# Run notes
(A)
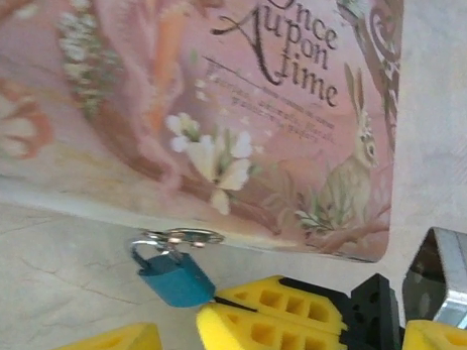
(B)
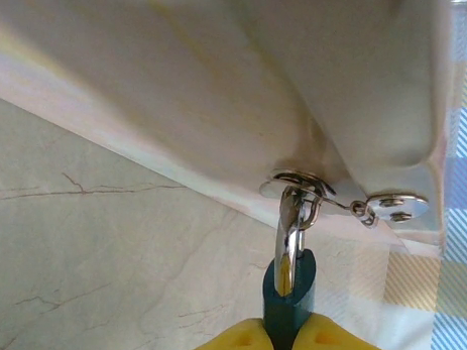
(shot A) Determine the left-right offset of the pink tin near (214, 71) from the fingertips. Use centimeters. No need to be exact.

left: 2 cm

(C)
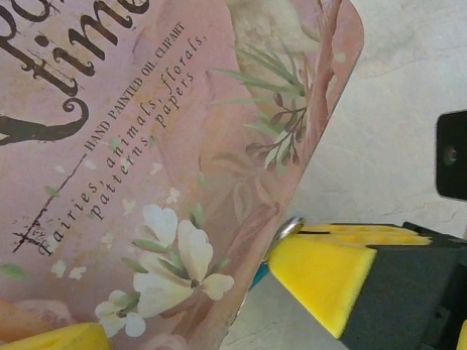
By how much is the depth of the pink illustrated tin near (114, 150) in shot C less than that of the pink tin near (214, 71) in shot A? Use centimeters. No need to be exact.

3 cm

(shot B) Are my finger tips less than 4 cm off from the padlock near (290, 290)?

yes

